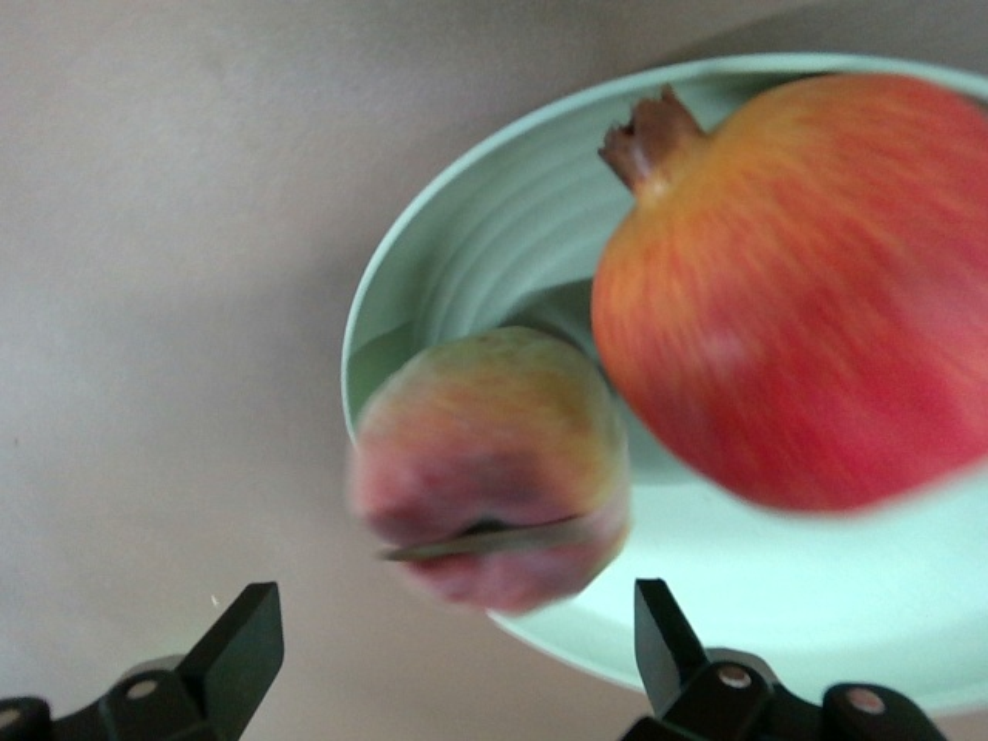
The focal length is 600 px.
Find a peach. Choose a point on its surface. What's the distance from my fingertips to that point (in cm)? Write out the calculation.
Where the fingertips would meet: pixel (458, 590), depth ≈ 16.4 cm
Peach: pixel (491, 465), depth ≈ 15.0 cm
Forward = object depth - fingertip depth = 15.0 - 16.4 = -1.4 cm
Right of the fingertips ≈ 0.9 cm
Down from the fingertips ≈ -3.7 cm
Straight-line distance = √(forward² + right² + down²) = √((-1.4)² + 0.9² + (-3.7)²) = 4.1 cm
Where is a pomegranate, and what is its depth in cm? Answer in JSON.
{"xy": [803, 295], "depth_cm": 9.6}
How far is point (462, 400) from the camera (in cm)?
15.5
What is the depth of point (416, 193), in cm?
17.5
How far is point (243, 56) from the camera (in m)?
0.167
